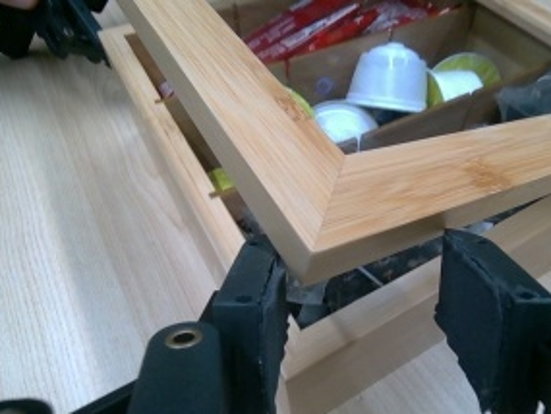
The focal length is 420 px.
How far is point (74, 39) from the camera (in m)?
0.272
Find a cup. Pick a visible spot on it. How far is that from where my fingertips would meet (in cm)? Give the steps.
Where the fingertips would meet: at (361, 256), depth ≈ 11.2 cm
Cup: at (389, 88), depth ≈ 22.4 cm
Forward = object depth - fingertip depth = 22.4 - 11.2 = 11.2 cm
Right of the fingertips ≈ 2.4 cm
Down from the fingertips ≈ -8.3 cm
Distance = sqrt(forward^2 + right^2 + down^2) = sqrt(11.2^2 + 2.4^2 + (-8.3)^2) = 14.1 cm
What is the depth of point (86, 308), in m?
0.216
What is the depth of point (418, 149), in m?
0.118
